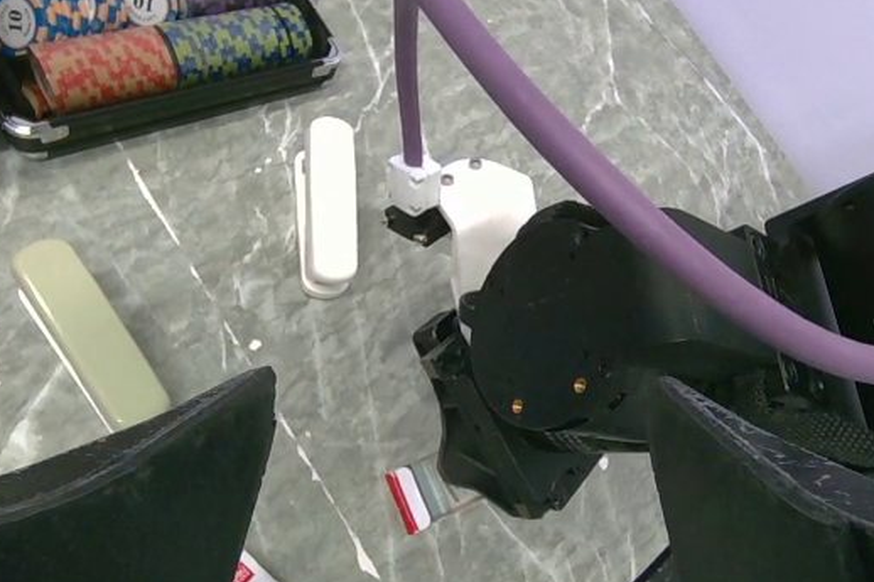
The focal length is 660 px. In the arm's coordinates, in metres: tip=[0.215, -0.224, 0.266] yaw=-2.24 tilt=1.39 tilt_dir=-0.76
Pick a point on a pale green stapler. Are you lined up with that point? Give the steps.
Pale green stapler: at (91, 331)
Where the gripper would land if lowered straight down: (269, 538)
Offset right in the image ≈ -0.105 m
Offset up in the image ≈ 0.079 m
Image right, in the arm's axes = (cos(yaw), sin(yaw)) = (cos(-2.24), sin(-2.24)) = (-0.620, -0.784)
Image up, in the arm's axes = (-sin(yaw), cos(yaw)) = (0.784, -0.620)
Move = offset right · image right + offset up · image up = -0.105 · (-0.620, -0.784) + 0.079 · (0.784, -0.620) = (0.127, 0.033) m
Target = tip + move = (0.215, -0.224) + (0.127, 0.033) = (0.342, -0.191) m
Distance to move = √(0.127² + 0.033²) = 0.131 m
Lined up (within 0.02 m)? 0.131 ≥ 0.02, so no
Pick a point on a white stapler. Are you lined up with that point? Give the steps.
White stapler: at (328, 204)
Where the gripper would land if lowered straight down: (269, 538)
Offset right in the image ≈ -0.004 m
Offset up in the image ≈ 0.183 m
Image right, in the arm's axes = (cos(yaw), sin(yaw)) = (cos(-2.24), sin(-2.24)) = (-0.620, -0.784)
Image up, in the arm's axes = (-sin(yaw), cos(yaw)) = (0.784, -0.620)
Move = offset right · image right + offset up · image up = -0.004 · (-0.620, -0.784) + 0.183 · (0.784, -0.620) = (0.146, -0.110) m
Target = tip + move = (0.215, -0.224) + (0.146, -0.110) = (0.361, -0.334) m
Distance to move = √(0.146² + (-0.110)²) = 0.183 m
Lined up (within 0.02 m)? 0.183 ≥ 0.02, so no
